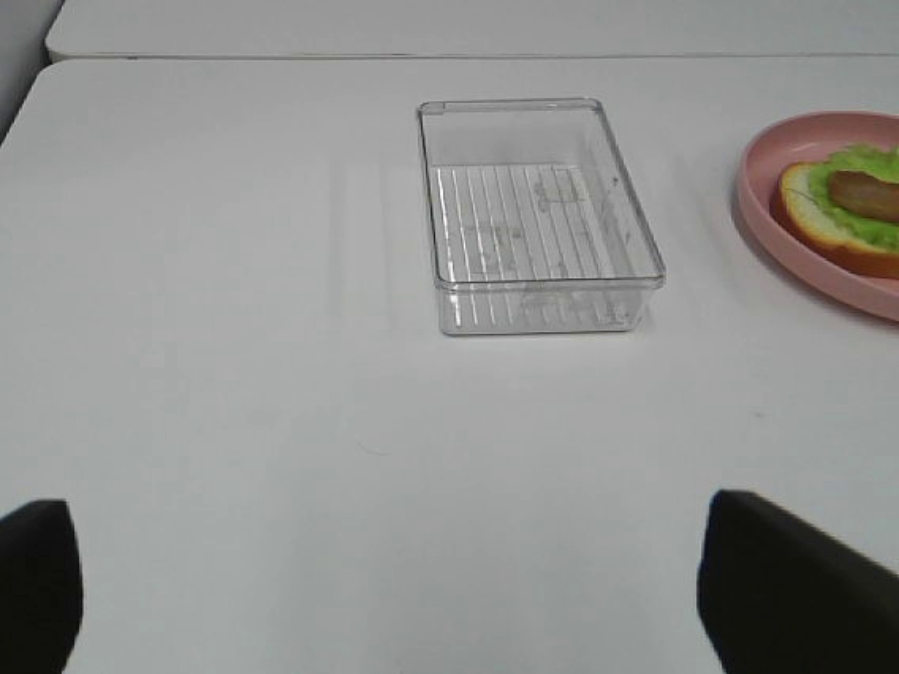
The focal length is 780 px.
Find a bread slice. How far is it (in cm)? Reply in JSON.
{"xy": [795, 209], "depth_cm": 52.3}
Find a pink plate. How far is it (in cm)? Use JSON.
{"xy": [801, 138], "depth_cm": 58.8}
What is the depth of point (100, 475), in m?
0.408
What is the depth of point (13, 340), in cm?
47.0
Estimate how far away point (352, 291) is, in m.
0.502
